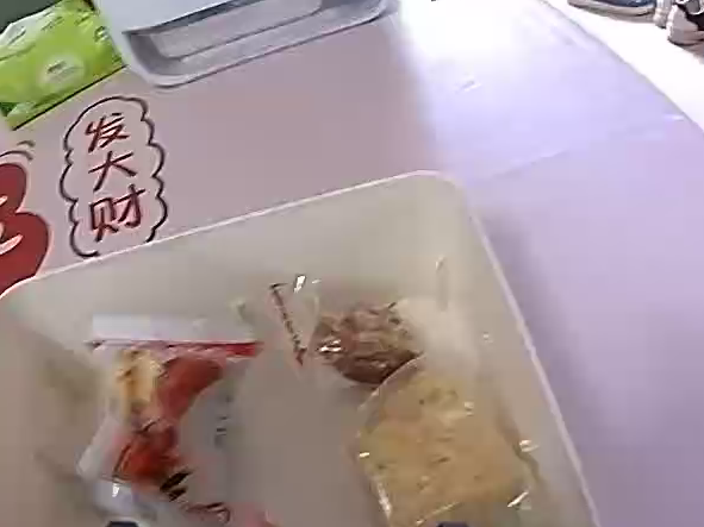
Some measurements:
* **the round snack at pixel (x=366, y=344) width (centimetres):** 4.3
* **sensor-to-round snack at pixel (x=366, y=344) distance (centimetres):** 33.4
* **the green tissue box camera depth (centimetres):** 57.3
